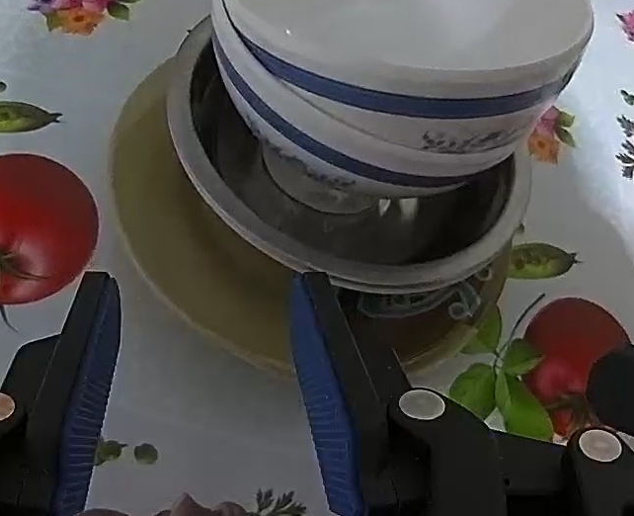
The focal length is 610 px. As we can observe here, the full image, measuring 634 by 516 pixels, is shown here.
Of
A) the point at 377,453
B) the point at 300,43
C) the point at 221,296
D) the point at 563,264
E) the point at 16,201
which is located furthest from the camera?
the point at 563,264

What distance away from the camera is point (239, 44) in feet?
0.478

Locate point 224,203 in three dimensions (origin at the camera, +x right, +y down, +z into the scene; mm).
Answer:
(-25, -15, 166)

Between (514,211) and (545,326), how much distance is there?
82mm

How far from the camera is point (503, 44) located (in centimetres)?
16.9

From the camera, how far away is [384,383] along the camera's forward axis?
0.092 metres

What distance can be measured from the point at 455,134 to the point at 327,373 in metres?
0.077

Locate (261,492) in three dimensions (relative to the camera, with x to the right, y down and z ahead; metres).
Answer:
(-0.016, 0.080, 0.196)

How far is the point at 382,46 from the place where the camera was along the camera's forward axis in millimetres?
169

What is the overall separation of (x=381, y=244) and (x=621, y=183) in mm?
190

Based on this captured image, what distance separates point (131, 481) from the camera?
186 millimetres

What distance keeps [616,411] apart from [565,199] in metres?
0.195

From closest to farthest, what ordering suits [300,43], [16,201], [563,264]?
[300,43]
[16,201]
[563,264]

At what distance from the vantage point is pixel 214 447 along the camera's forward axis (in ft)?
0.653

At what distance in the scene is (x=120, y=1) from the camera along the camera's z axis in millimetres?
279

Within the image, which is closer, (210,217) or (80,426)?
(80,426)

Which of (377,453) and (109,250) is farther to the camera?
(109,250)

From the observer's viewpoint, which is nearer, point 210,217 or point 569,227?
point 210,217

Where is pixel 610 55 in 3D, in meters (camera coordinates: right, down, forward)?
(0.206, -0.124, 0.365)

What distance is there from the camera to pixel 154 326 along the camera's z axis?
212mm

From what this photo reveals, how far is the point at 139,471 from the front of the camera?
0.618 ft

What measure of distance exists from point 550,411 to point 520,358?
2.7cm

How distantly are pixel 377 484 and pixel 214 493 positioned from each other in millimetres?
131
